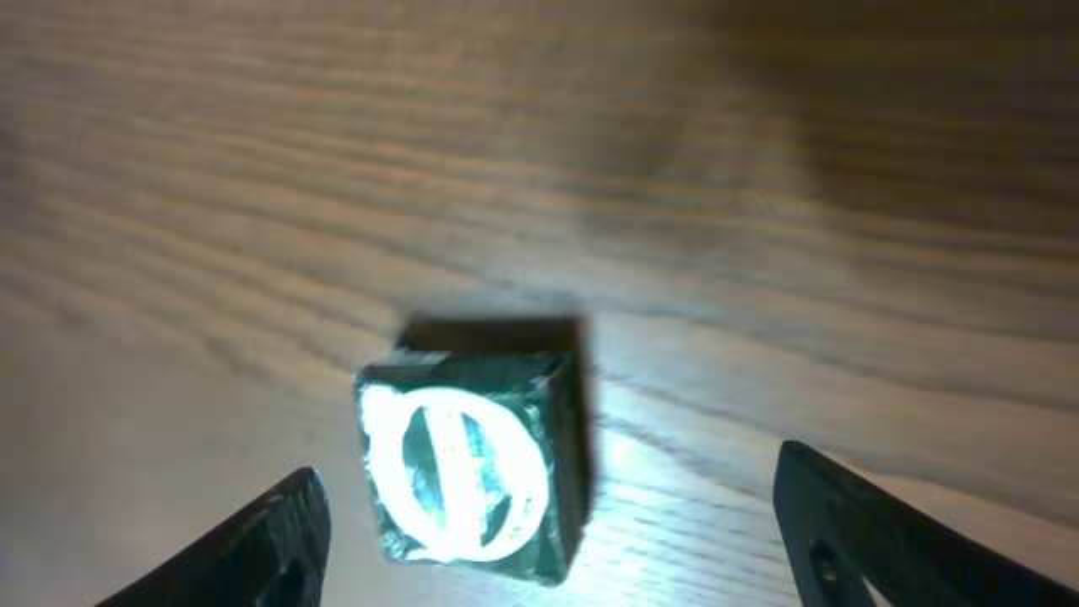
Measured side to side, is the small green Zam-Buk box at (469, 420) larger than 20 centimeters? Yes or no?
no
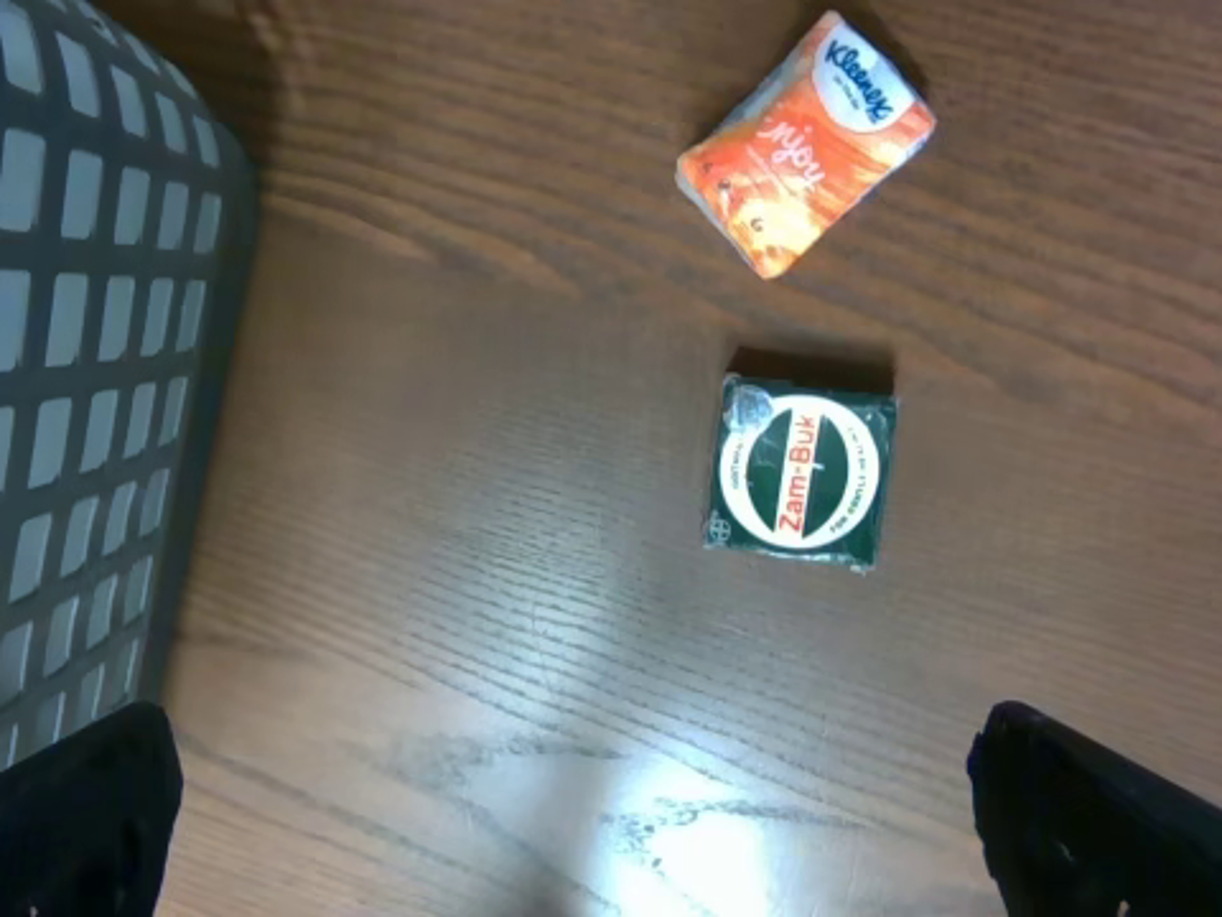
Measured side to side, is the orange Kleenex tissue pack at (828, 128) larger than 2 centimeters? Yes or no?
yes
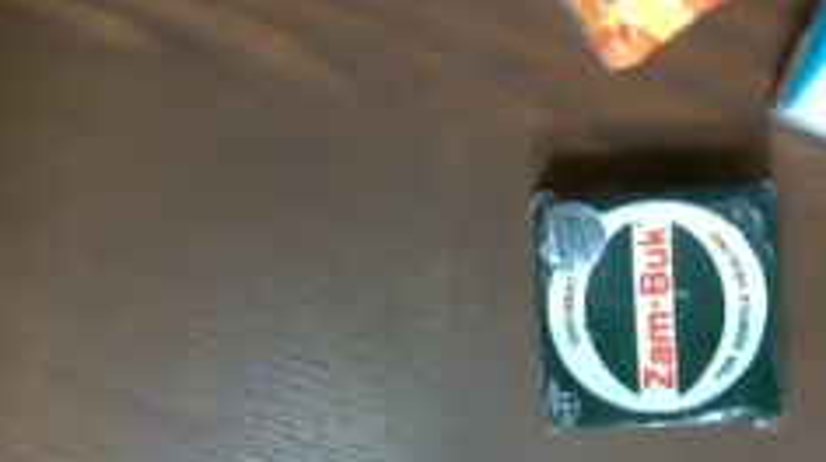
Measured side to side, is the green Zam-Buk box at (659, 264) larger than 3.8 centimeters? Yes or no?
yes
